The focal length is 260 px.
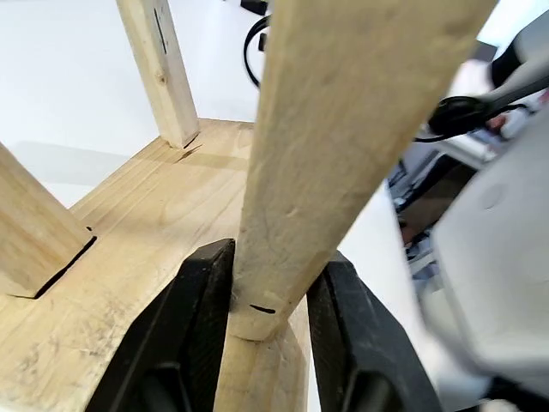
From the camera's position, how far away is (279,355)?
10.5cm

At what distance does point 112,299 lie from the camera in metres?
0.106

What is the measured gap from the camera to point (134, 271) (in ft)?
0.379

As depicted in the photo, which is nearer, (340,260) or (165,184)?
(340,260)

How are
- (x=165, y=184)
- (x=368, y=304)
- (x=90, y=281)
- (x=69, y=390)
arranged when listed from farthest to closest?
(x=165, y=184) → (x=90, y=281) → (x=69, y=390) → (x=368, y=304)

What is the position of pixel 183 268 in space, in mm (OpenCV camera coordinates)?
(-25, 12, 70)

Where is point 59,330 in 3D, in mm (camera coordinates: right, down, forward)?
(-80, 39, 97)

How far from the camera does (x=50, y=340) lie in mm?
94

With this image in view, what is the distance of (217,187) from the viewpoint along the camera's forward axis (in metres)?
0.174

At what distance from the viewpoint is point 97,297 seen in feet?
0.349

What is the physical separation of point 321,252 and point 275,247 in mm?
11

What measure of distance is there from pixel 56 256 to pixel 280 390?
0.350 ft

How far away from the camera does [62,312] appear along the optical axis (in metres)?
0.101

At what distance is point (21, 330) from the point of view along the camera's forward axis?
0.095 meters

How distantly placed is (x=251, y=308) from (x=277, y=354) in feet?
0.112

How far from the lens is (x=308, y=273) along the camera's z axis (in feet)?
0.220

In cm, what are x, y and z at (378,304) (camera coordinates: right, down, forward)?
(2.5, 1.9, 6.2)

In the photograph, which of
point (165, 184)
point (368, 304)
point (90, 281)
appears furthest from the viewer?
point (165, 184)

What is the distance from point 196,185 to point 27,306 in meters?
0.102

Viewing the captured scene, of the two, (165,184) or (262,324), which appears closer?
(262,324)

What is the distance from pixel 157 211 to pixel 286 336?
9.7cm

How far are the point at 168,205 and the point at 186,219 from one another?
0.018 m

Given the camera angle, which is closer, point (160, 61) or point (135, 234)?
point (135, 234)
